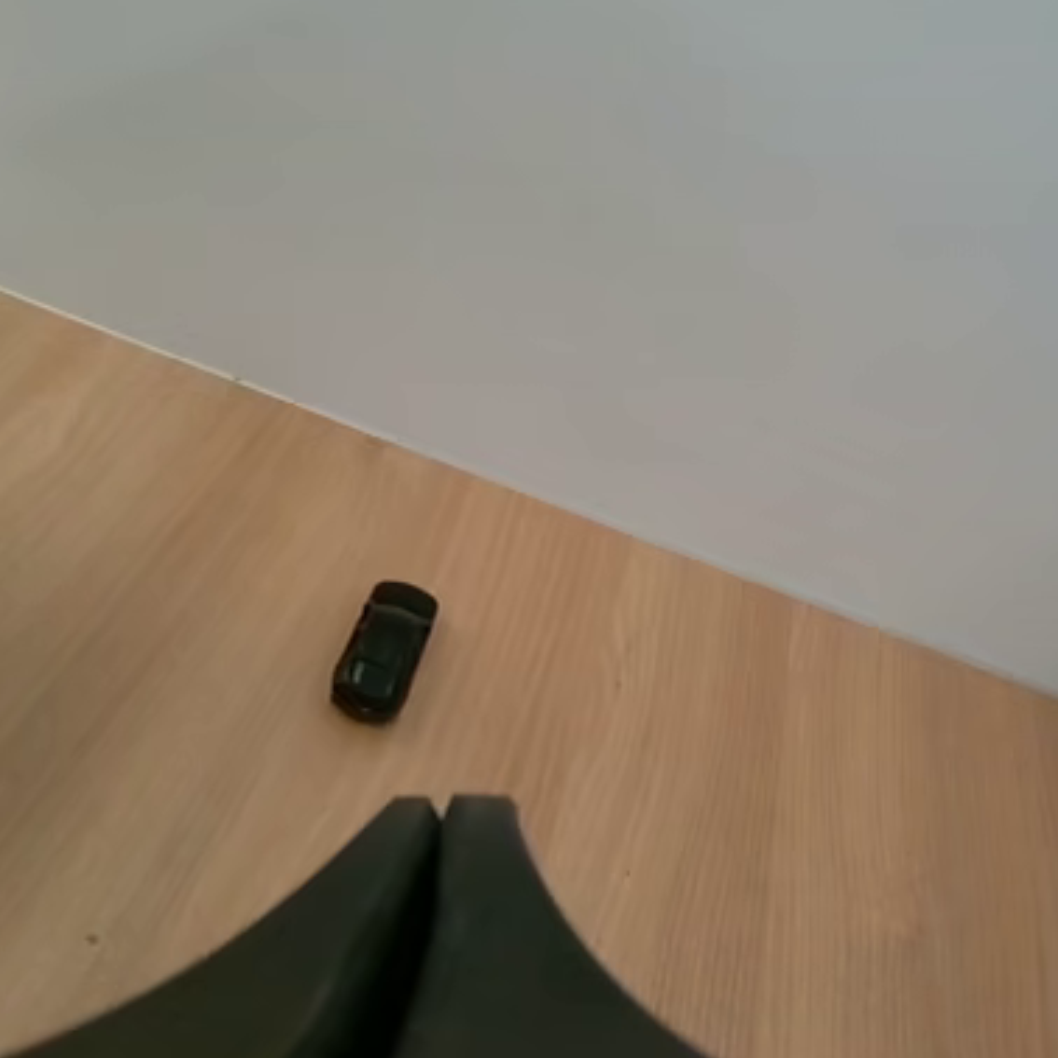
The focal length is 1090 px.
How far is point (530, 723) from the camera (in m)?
0.42
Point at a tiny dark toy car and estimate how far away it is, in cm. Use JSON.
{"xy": [387, 653], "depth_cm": 40.2}
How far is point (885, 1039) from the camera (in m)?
0.37
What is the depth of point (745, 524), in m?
0.51
